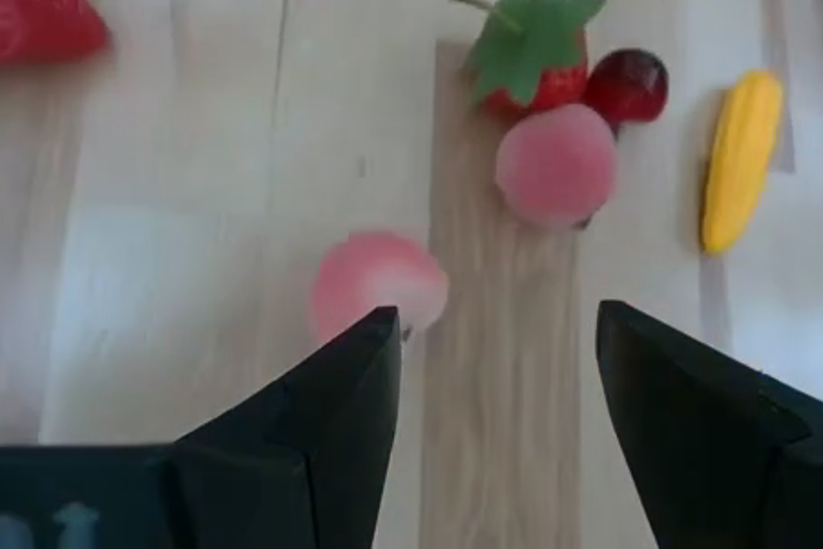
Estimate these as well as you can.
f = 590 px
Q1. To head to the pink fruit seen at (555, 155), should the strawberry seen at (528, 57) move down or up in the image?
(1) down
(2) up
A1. (1) down

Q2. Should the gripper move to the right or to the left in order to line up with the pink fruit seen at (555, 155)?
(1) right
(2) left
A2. (1) right

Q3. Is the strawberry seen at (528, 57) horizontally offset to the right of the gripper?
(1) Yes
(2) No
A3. (1) Yes

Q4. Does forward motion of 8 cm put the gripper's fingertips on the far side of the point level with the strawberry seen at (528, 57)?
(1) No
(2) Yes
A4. (2) Yes

